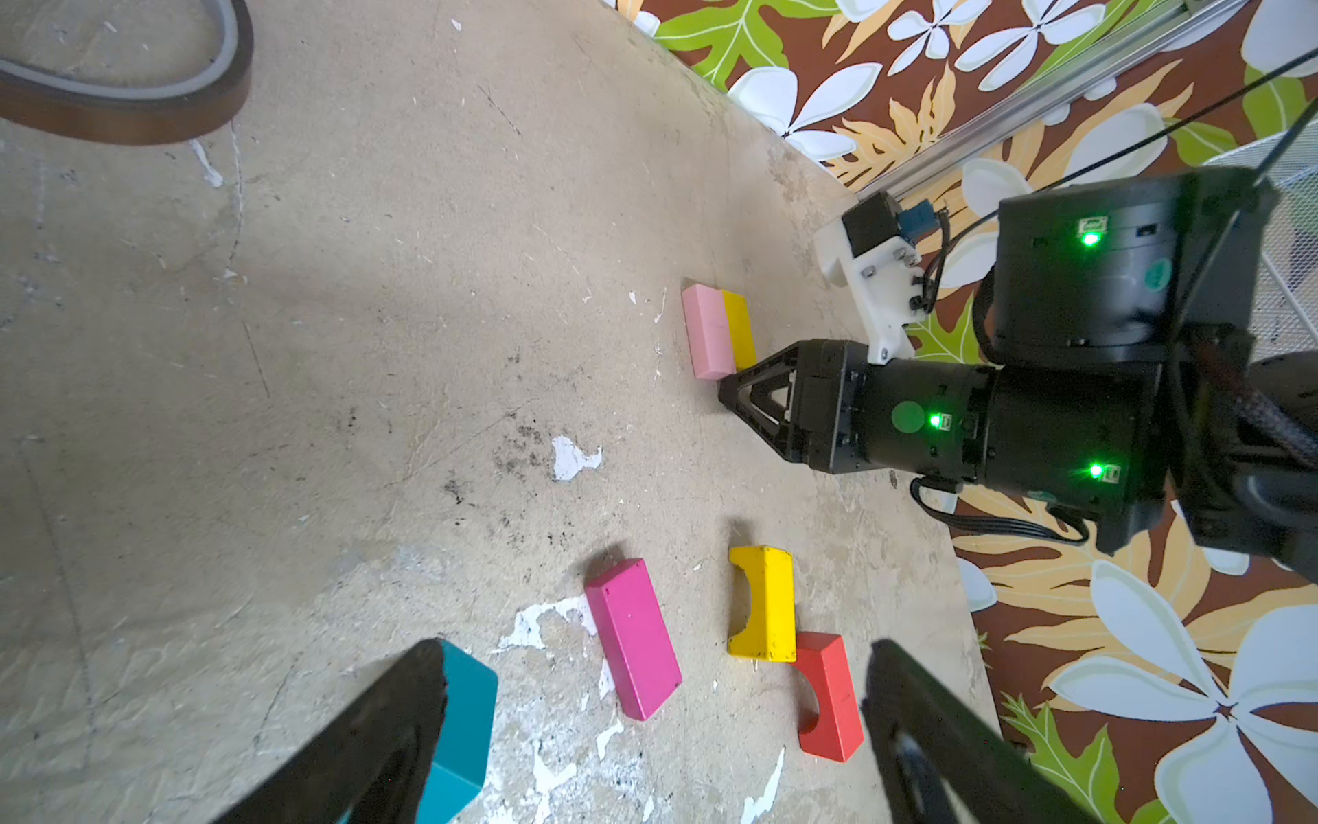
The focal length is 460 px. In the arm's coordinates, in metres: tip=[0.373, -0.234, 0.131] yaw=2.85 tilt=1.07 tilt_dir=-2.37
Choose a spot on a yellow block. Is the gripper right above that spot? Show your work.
Yellow block: pixel (766, 642)
Where the gripper would land: (443, 652)
Error right in the image ≈ 0.166 m
Error up in the image ≈ -0.001 m
Image right, in the arm's axes = (cos(yaw), sin(yaw)) = (cos(2.85), sin(2.85)) = (-0.958, 0.287)
Image up, in the arm's axes = (-sin(yaw), cos(yaw)) = (-0.287, -0.958)
Move = error right × image right + error up × image up = 0.166 × (-0.958, 0.287) + (-0.001) × (-0.287, -0.958) = (-0.159, 0.049) m
Goal = tip + move = (0.373, -0.234) + (-0.159, 0.049) = (0.214, -0.185) m
Length of the move = √((-0.159)² + 0.049²) = 0.166 m
Lined up (within 0.02 m)? 0.166 ≥ 0.02, so no
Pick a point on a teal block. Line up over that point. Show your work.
Teal block: pixel (455, 782)
Where the gripper would land: (443, 652)
Error right in the image ≈ 0.001 m
Error up in the image ≈ -0.033 m
Image right, in the arm's axes = (cos(yaw), sin(yaw)) = (cos(2.85), sin(2.85)) = (-0.958, 0.287)
Image up, in the arm's axes = (-sin(yaw), cos(yaw)) = (-0.287, -0.958)
Move = error right × image right + error up × image up = 0.001 × (-0.958, 0.287) + (-0.033) × (-0.287, -0.958) = (0.009, 0.032) m
Goal = tip + move = (0.373, -0.234) + (0.009, 0.032) = (0.382, -0.202) m
Length of the move = √(0.009² + 0.032²) = 0.033 m
Lined up already (within 0.02 m)? 0.033 ≥ 0.02, so no
